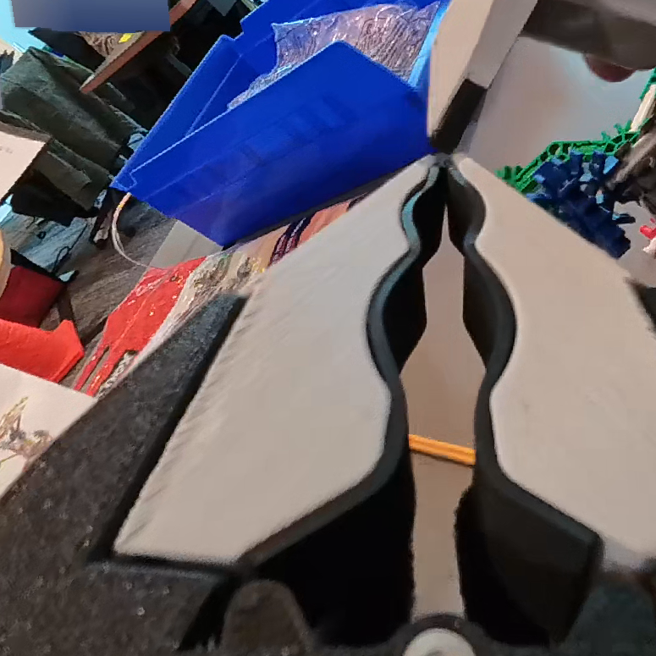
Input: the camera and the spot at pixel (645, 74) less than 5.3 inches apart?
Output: No.
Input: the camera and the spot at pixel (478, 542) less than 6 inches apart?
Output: No.
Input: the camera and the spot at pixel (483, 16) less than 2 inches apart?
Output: No.
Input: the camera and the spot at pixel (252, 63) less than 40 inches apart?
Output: Yes.
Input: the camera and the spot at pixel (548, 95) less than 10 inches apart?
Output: No.
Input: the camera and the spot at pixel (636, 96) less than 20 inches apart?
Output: Yes.
